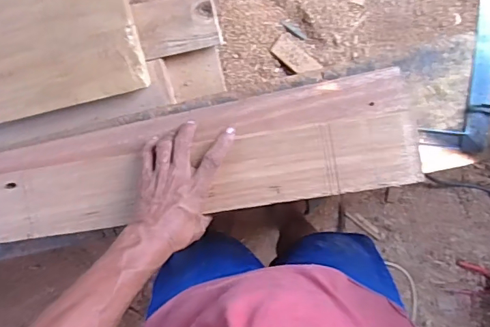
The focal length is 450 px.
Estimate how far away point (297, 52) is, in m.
0.841
